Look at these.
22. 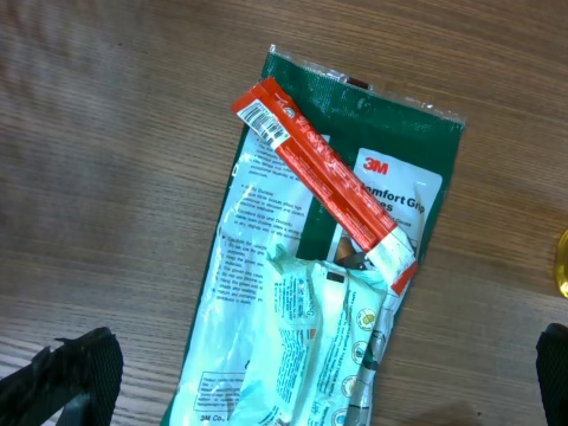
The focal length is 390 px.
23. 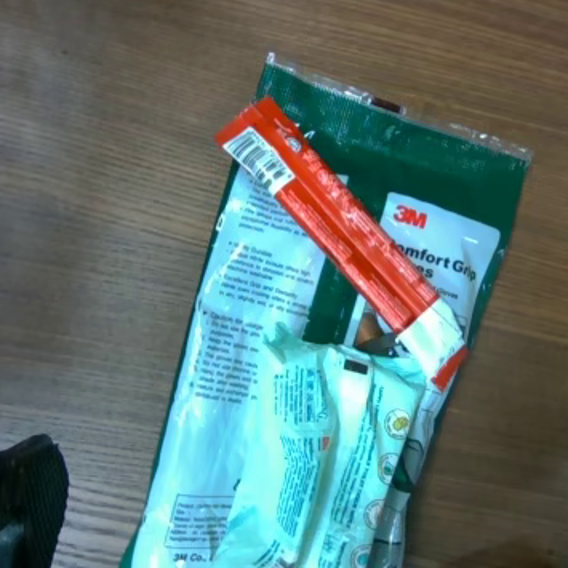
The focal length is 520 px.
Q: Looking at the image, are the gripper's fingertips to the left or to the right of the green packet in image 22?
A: Left.
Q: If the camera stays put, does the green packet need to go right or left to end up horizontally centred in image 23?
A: Left.
